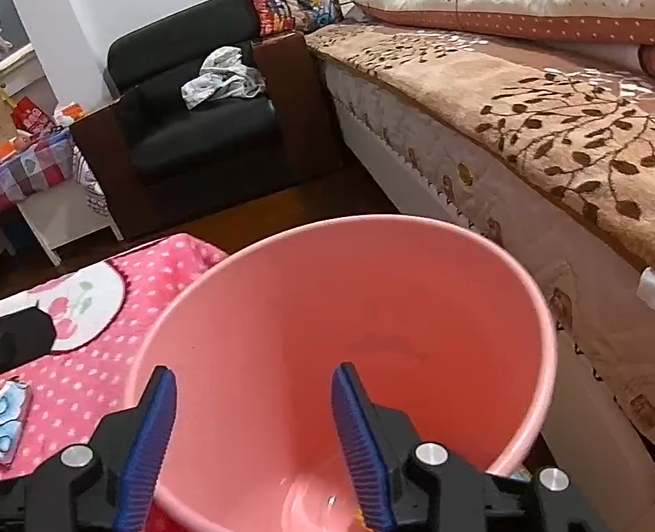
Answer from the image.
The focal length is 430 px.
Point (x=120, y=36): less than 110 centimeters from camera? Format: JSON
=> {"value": false}
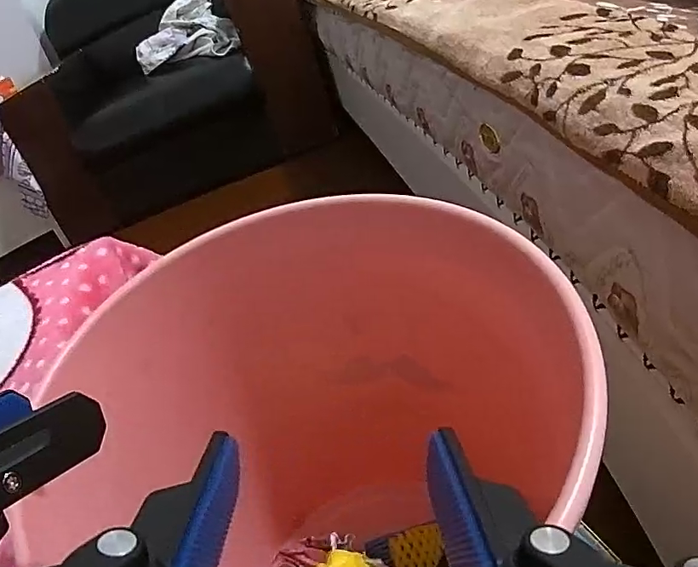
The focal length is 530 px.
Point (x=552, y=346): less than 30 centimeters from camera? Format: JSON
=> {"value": true}
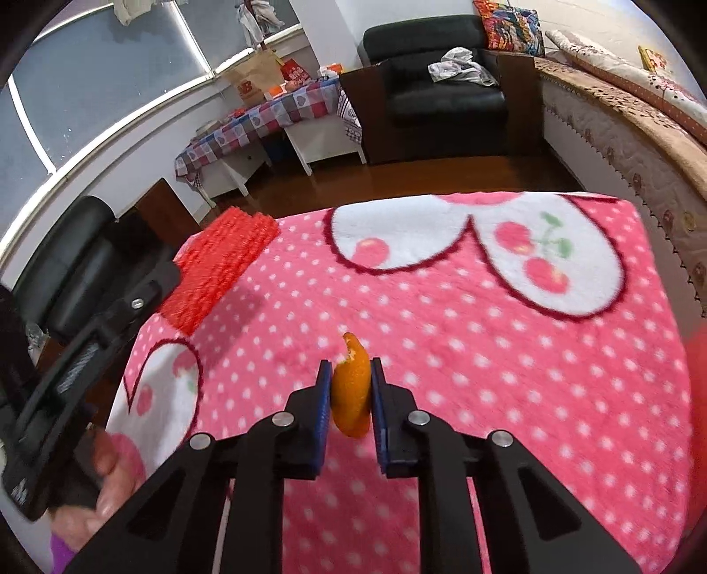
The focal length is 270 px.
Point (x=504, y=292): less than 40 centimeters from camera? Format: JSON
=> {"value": true}
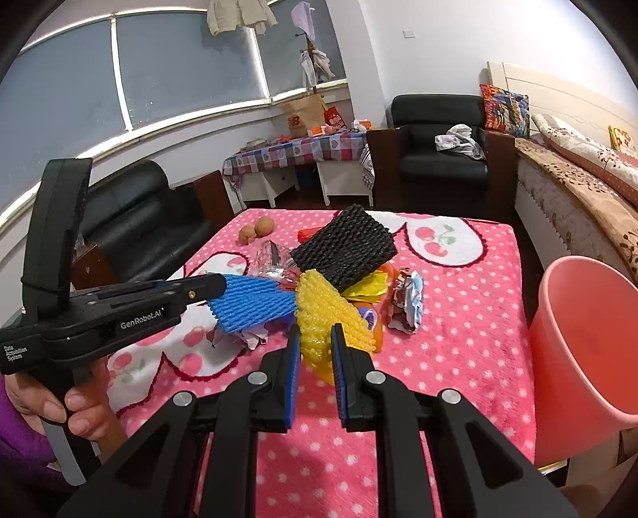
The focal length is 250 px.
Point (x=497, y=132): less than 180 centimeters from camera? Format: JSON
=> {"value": true}
